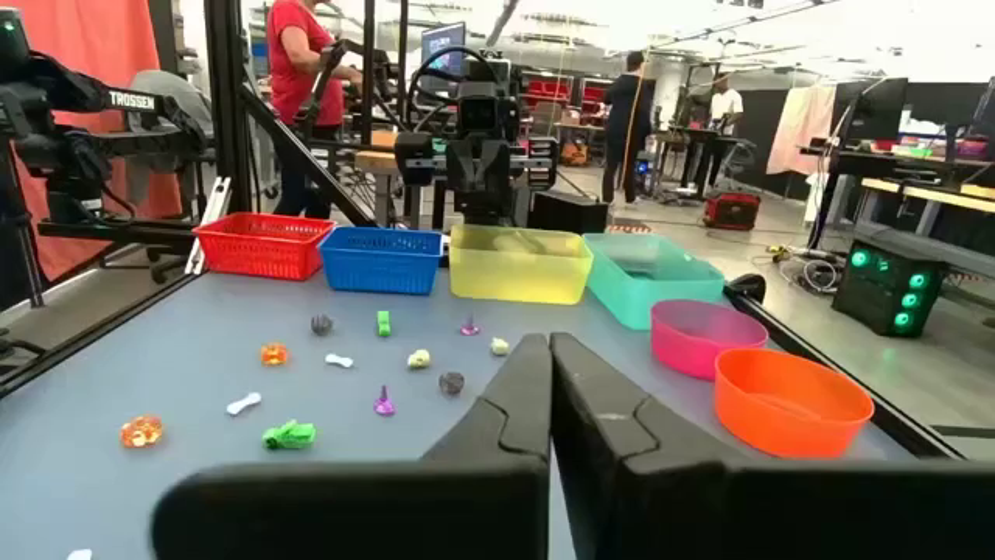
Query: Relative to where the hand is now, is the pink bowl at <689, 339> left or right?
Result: The answer is right.
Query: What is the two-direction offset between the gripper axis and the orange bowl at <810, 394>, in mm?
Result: It's 271 mm right and 201 mm down.
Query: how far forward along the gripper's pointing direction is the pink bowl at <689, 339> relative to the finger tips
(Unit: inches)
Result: Around 13.5 in to go.
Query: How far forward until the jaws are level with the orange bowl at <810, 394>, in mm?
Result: That'd be 289 mm.
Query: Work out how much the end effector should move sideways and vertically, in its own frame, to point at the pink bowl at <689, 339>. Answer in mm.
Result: The gripper should go 176 mm right and 174 mm down.
